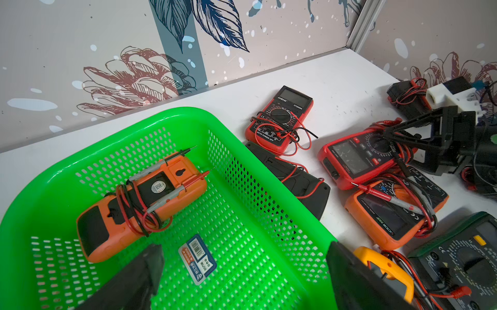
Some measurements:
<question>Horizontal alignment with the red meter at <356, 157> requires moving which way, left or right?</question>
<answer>right</answer>
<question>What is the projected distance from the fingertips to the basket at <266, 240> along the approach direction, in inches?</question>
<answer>4.6</answer>
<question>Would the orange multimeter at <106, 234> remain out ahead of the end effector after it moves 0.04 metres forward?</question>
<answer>yes</answer>
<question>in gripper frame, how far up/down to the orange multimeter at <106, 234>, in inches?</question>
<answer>down: 4.0</answer>
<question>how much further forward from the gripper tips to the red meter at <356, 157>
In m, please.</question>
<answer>0.208</answer>
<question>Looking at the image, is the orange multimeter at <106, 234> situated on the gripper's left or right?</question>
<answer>left</answer>
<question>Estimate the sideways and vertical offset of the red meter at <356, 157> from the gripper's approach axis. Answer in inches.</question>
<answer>right: 7.7, down: 2.4</answer>
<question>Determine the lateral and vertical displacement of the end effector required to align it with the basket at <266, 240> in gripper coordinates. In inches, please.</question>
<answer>right: 1.3, down: 5.7</answer>
